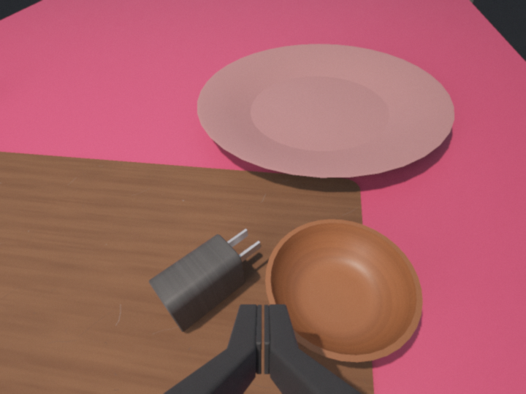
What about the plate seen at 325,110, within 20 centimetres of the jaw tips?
no

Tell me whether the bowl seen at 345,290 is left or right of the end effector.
right

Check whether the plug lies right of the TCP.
no

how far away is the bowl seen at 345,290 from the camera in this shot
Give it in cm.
19.0 centimetres

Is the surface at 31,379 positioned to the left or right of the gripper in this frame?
left

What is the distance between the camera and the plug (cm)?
16.5 centimetres

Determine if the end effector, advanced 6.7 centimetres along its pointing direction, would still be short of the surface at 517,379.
no

